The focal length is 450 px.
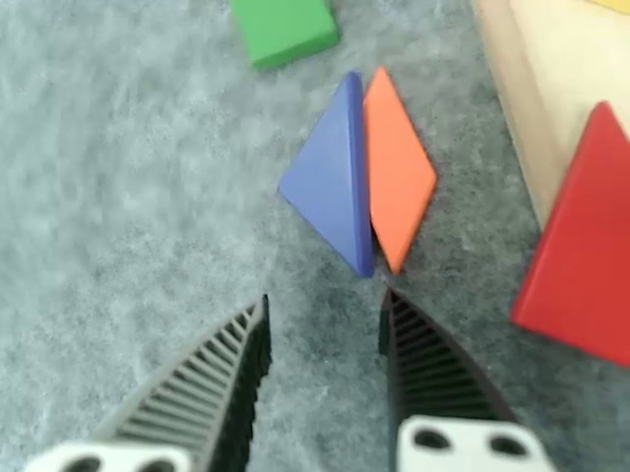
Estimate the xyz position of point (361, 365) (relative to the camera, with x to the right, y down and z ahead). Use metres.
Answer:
(0.018, 0.042, 0.141)

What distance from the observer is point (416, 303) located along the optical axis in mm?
138

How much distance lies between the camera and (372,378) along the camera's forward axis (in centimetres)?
14.0

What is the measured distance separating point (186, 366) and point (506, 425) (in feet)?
0.206

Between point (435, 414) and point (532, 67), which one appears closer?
point (435, 414)

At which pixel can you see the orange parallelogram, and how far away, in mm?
[398,178], 134 mm

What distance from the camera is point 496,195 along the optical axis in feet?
0.461

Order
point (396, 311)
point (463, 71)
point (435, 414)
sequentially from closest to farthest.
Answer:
point (435, 414)
point (396, 311)
point (463, 71)

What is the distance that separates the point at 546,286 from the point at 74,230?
0.157 metres

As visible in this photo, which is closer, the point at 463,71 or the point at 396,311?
the point at 396,311

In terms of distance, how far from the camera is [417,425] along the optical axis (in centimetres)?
7.5

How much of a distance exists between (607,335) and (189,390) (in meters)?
0.107

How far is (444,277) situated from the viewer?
0.139 meters

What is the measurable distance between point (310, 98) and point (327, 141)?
0.114 ft

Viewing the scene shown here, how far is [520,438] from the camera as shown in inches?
2.84

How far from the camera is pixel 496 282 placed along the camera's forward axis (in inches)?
5.33

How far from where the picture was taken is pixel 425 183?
133 millimetres

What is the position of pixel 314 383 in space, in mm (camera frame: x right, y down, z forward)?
(3, 49, 143)
